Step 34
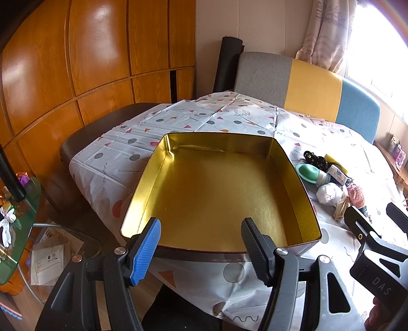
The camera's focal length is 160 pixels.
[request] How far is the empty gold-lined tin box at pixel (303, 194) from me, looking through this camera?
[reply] 0.222 metres
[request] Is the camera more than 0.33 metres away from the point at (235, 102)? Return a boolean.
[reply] True
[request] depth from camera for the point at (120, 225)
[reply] 0.245 metres
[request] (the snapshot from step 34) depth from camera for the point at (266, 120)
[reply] 0.560 metres
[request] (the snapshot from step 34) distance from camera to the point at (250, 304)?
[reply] 0.152 metres
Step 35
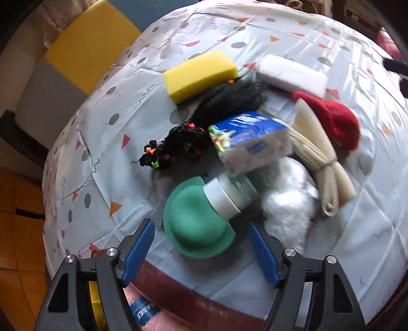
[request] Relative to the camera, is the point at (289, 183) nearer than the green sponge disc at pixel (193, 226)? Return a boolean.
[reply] True
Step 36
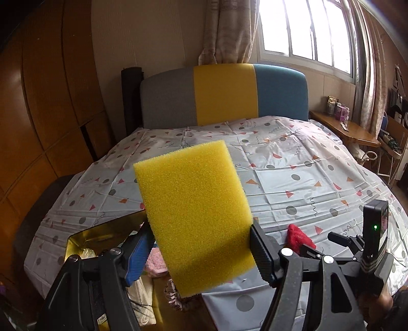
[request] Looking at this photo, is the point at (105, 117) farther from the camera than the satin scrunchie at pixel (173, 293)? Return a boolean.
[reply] True
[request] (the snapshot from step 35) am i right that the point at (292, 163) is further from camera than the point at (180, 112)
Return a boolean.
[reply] False
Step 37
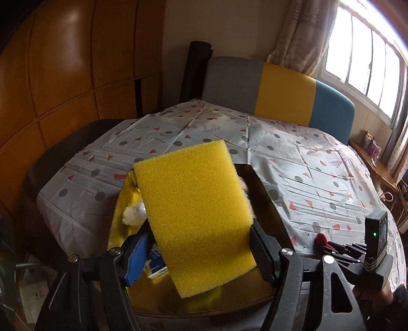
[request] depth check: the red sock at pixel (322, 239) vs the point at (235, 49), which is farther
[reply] The point at (235, 49)
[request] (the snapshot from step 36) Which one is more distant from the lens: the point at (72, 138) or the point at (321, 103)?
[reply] The point at (321, 103)
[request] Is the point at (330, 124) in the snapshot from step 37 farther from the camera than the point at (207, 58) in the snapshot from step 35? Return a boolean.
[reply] True
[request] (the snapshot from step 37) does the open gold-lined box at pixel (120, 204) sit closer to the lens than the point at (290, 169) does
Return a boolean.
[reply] True
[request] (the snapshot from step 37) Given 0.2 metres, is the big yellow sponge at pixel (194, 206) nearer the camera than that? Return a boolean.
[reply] True
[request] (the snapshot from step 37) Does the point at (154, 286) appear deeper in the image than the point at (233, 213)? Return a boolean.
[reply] True
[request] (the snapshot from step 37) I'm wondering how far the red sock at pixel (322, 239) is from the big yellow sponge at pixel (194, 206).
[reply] 0.316 metres
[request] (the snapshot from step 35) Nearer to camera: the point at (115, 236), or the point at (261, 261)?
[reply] The point at (261, 261)
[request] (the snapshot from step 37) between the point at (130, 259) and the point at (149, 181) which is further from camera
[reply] The point at (149, 181)
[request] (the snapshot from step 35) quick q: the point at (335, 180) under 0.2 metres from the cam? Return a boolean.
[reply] True
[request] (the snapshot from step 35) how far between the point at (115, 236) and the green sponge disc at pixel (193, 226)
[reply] 0.142 metres
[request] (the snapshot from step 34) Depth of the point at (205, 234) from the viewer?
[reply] 0.230 metres
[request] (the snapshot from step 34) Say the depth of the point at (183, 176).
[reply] 0.327 metres
